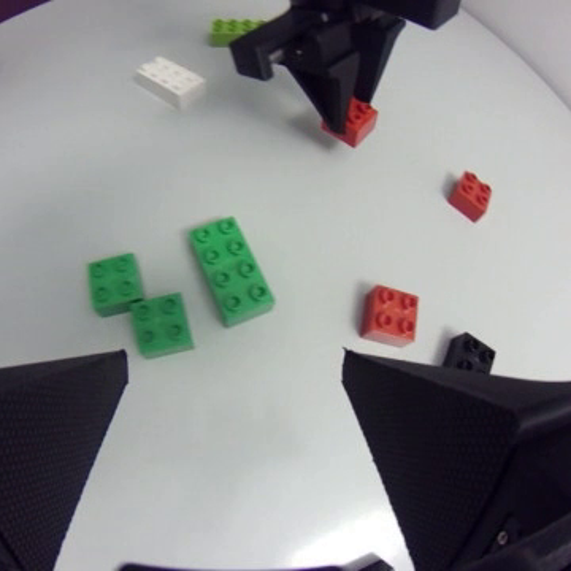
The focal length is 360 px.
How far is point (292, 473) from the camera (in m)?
0.19
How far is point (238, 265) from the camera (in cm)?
21.8
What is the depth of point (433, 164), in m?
0.29
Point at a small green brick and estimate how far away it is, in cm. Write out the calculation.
Position in the image: (114, 276)
Opposite edges: (108, 259), (121, 312)
Span in the image = √((121 - 108)² + (312 - 259)²) = 55 px
Physical span ≈ 3.4 cm
Distance from the camera = focal length × physical span / span in the image = 360 × 3.4 / 55 = 22.3 cm
